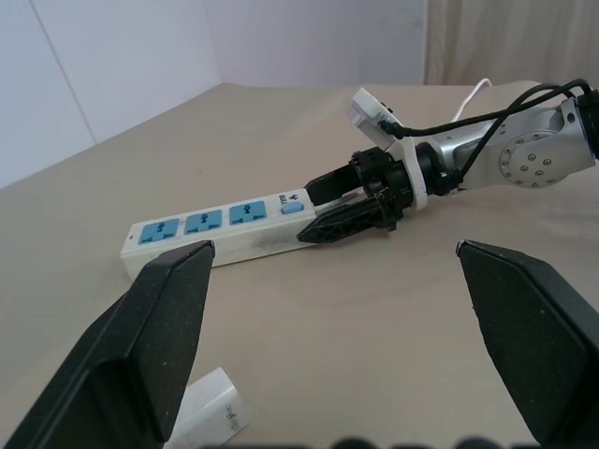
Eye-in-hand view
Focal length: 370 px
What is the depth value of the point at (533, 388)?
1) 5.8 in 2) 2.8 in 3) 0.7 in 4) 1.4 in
2) 2.8 in
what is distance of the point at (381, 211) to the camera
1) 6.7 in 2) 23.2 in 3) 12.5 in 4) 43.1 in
3) 12.5 in
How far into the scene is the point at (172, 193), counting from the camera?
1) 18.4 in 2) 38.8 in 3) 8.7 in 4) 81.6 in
1) 18.4 in
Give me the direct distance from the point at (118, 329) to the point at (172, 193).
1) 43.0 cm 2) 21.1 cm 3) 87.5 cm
1) 43.0 cm
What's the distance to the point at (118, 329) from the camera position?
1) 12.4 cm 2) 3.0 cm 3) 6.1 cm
3) 6.1 cm
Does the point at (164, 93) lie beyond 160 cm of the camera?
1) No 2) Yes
1) No
